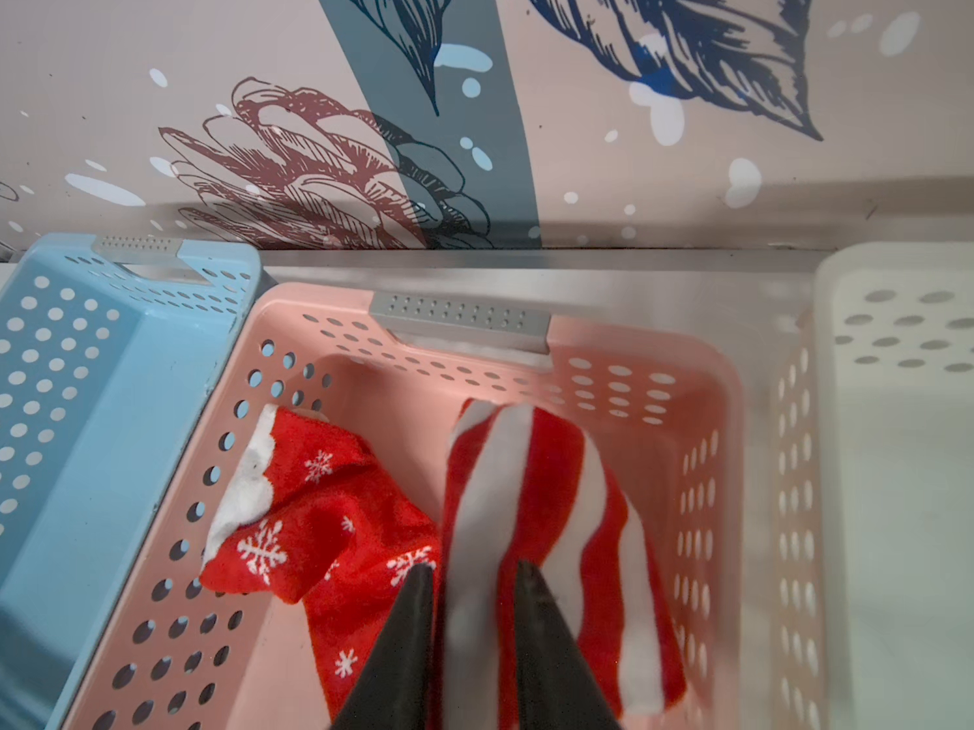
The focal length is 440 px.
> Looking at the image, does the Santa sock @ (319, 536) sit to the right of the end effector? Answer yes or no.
no
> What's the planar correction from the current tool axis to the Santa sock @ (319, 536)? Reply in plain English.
It's 0.066 m to the left and 0.072 m down.
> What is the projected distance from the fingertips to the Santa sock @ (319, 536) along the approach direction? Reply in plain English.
Estimated 0.073 m.
